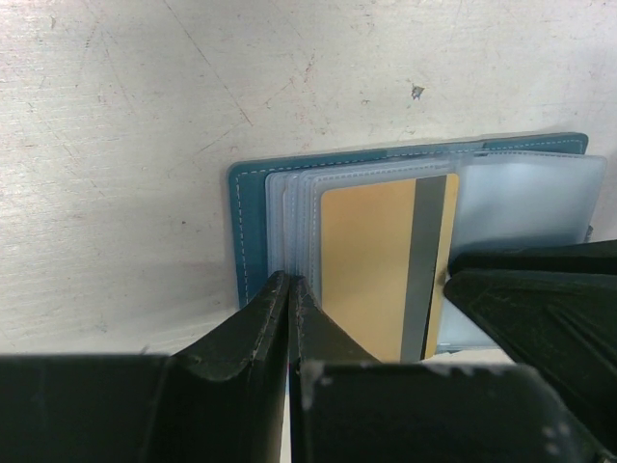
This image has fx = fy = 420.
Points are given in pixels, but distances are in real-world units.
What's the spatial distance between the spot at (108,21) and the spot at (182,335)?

About 10.7 centimetres

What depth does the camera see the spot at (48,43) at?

About 10.5 centimetres

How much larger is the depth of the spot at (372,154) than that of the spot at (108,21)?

About 4.5 centimetres

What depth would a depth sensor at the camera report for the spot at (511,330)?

About 15.6 centimetres

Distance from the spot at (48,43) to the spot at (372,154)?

About 10.4 centimetres

